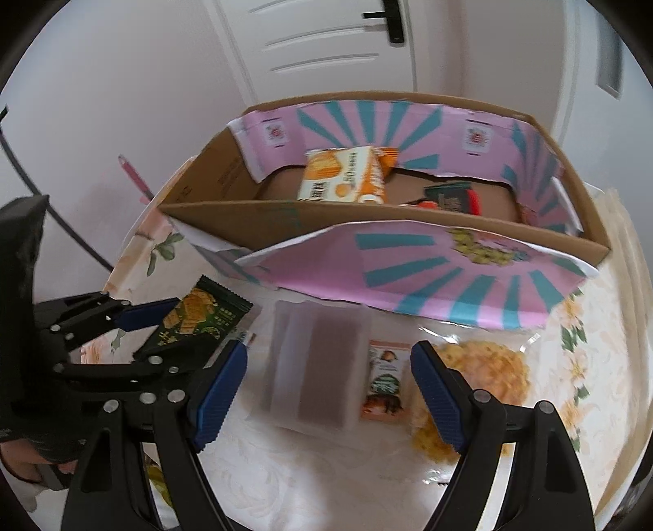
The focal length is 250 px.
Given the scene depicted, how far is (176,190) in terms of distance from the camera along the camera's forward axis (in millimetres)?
175

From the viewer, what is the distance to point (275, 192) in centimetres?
28.3

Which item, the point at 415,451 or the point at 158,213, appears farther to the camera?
the point at 158,213

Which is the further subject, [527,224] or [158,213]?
[158,213]

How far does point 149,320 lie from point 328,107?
0.254 metres

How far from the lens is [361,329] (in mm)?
162

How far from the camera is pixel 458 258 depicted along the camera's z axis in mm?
116

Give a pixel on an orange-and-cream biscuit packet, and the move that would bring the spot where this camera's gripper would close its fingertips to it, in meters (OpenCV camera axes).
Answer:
(347, 176), offset (0.016, -0.126, 0.076)

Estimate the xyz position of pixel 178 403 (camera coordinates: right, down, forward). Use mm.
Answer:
(-49, 41, 65)

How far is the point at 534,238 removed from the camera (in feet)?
0.281

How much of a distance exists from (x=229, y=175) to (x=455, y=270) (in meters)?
0.225

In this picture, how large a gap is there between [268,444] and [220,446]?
0.043 metres

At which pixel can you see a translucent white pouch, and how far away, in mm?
(314, 368), 145 mm

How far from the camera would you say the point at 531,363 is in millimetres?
137

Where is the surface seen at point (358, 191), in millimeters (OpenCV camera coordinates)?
(26, -72, 198)

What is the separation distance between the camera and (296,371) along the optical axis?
0.473ft

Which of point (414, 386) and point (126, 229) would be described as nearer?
point (414, 386)

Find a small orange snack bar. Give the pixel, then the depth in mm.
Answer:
(385,380), 156 mm

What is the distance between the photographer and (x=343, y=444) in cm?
14.4

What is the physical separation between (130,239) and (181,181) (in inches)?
7.66
